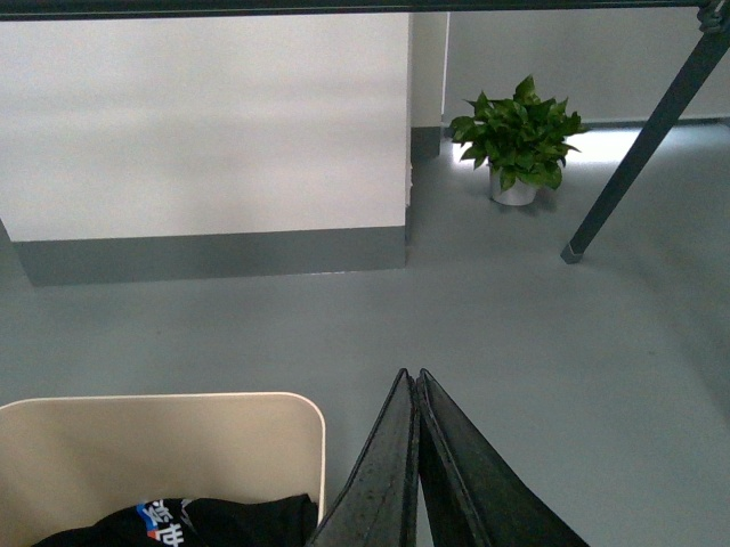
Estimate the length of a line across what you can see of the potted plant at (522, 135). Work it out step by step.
Real size: about 32.1 cm
Edge pixels: (475, 100), (558, 162)
Size in pixels = sqrt((558 - 475)^2 + (162 - 100)^2) = 104 px
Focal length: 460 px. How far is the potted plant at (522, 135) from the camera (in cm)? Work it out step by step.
Depth = focal length * real size / size in pixels = 460 * 32.1 / 104 = 142.0 cm
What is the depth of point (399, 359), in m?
0.82
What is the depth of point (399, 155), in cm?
92.8
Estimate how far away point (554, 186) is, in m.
1.28
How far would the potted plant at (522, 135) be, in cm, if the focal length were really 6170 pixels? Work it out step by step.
Depth = focal length * real size / size in pixels = 6170 * 32.1 / 104 = 1904.4 cm
